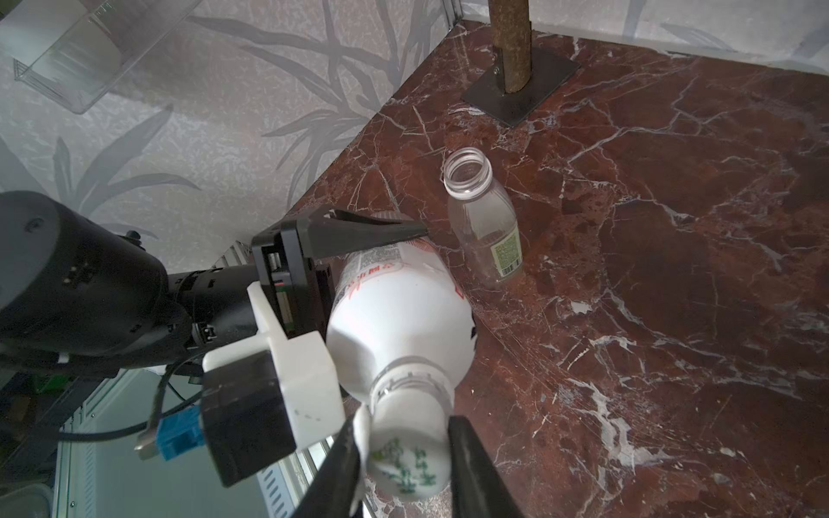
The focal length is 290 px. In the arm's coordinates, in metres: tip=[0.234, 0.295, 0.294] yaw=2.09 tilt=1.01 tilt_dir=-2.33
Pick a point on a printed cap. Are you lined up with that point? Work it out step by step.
Printed cap: pixel (406, 462)
Going straight down, the gripper lands at: (406, 427)
Offset right in the image ≈ 0.006 m
Offset up in the image ≈ -0.008 m
Image right, in the arm's axes = (cos(yaw), sin(yaw)) = (cos(2.09), sin(2.09)) = (-0.496, 0.868)
Image up, in the arm's axes = (-sin(yaw), cos(yaw)) = (-0.868, -0.496)
Move = offset right * image right + offset up * image up = 0.006 * (-0.496, 0.868) + (-0.008) * (-0.868, -0.496) = (0.004, 0.009) m
New position = tip + move = (0.234, 0.295) + (0.004, 0.009) = (0.238, 0.304) m
Distance to move = sqrt(0.004^2 + 0.009^2) = 0.010 m
Lined up (within 0.02 m)? 0.010 < 0.02, so yes
